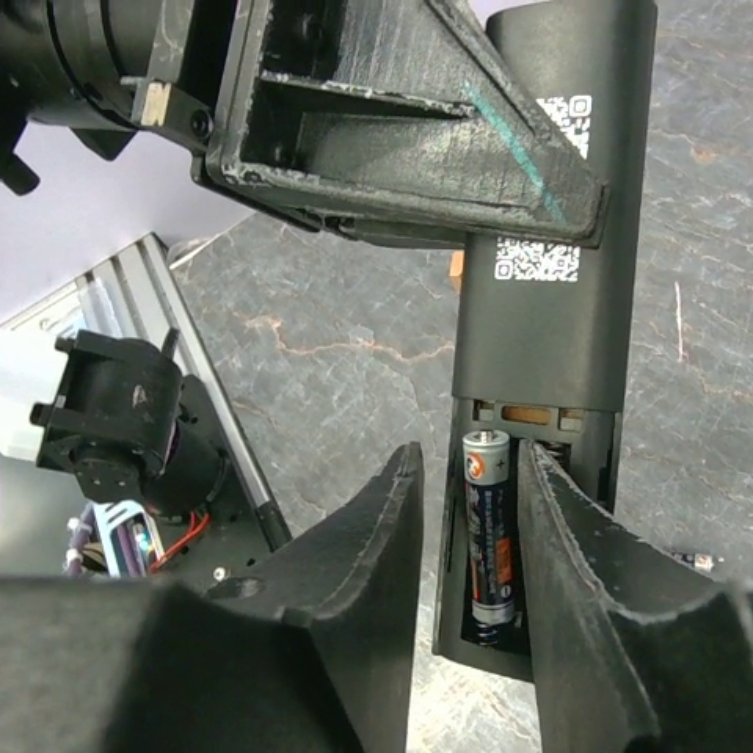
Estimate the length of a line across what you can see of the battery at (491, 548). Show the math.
Physical size: about 4.3 cm
Opposite edges: (485, 430), (496, 627)
Size in the image = sqrt((496 - 485)^2 + (627 - 430)^2) = 197 px
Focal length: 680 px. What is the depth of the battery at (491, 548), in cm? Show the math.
Distance = focal length * physical size / size in the image = 680 * 4.3 / 197 = 14.8 cm
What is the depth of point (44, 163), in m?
0.598
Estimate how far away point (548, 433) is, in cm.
14.5
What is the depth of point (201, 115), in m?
0.152
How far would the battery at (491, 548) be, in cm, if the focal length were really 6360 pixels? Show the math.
Distance = focal length * physical size / size in the image = 6360 * 4.3 / 197 = 138.8 cm
